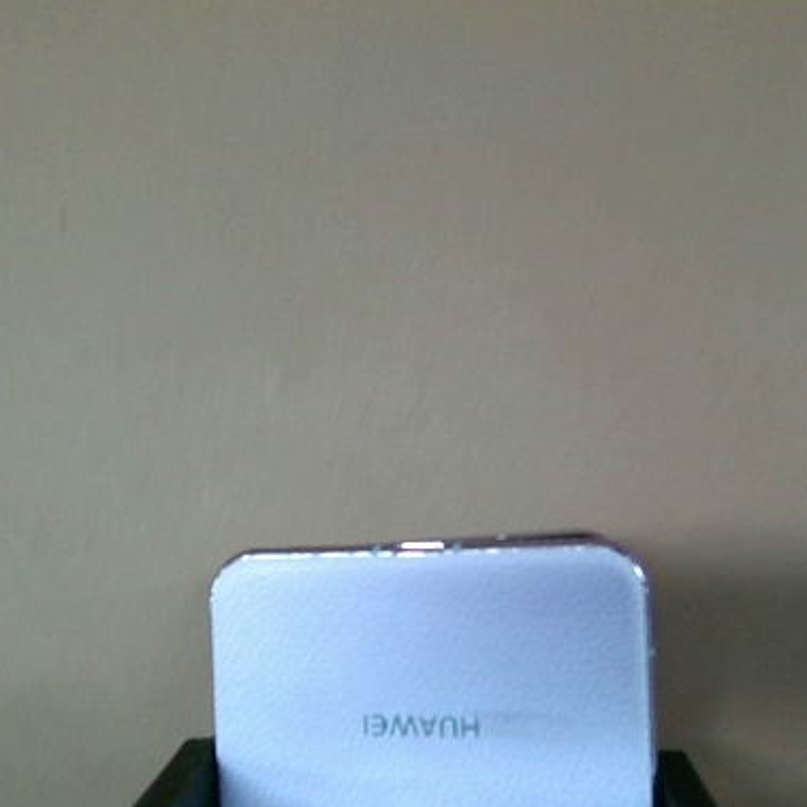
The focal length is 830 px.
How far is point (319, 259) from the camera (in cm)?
17.2
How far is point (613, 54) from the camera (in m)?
0.17
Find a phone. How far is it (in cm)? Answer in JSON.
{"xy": [436, 748], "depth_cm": 13.5}
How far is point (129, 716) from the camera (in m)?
0.17
